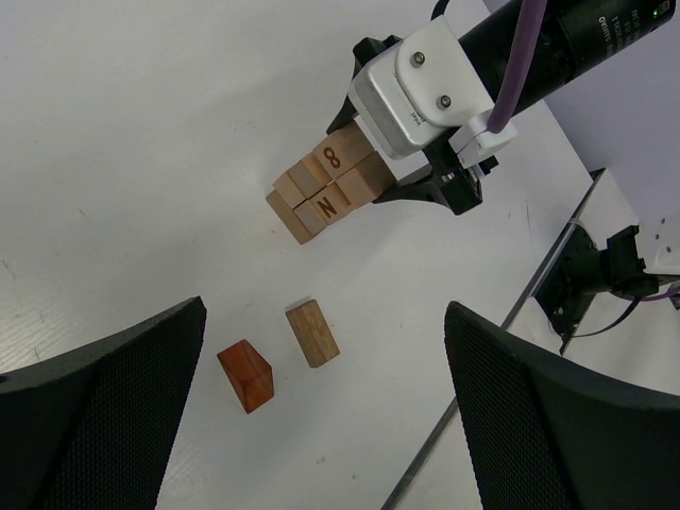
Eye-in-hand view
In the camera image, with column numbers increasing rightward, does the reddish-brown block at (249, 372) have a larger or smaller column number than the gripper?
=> smaller
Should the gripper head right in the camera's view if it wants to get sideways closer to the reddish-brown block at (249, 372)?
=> no
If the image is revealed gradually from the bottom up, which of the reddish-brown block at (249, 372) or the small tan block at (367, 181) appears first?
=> the reddish-brown block
